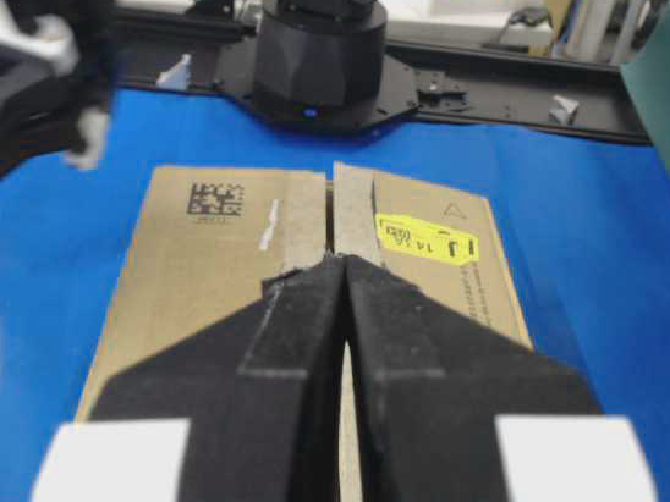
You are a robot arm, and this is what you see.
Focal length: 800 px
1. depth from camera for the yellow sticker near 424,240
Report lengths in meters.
0.449 meters.
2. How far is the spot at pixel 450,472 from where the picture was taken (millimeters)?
About 80 millimeters.
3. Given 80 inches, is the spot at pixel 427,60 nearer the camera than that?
Yes
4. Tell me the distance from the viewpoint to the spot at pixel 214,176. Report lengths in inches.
Maybe 19.2 inches.
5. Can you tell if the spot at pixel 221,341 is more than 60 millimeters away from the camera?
Yes
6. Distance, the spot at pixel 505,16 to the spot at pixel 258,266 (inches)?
35.5 inches
